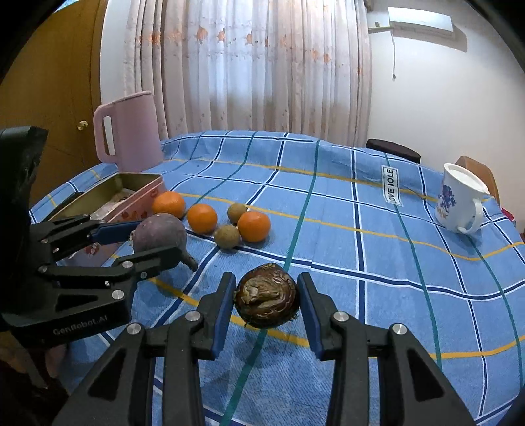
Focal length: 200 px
**Question:** Which statement about distance from the camera is true: the tall pink jug is nearer or the orange @ 254,225 is nearer?
**Answer:** The orange is nearer

**Question:** Sorting objects by depth in ascending order, with depth measured from the camera, which comes first, the tall pink jug or the orange @ 254,225?
**Answer:** The orange

**Question:** Plotting raw top-origin pixel (x, y) centers on a standard y-up chart, which point sits nearer the chart's top, the tall pink jug or the orange @ 254,225?
**Answer:** The orange

**Question:** If someone looked at this image through the back of the sheet, on which side of the orange @ 254,225 would they see the tall pink jug, right or left?
**Answer:** Right

**Question:** Suppose the orange @ 254,225 is pushed on its left side, camera view. Does it slide toward the tall pink jug?
**Answer:** No

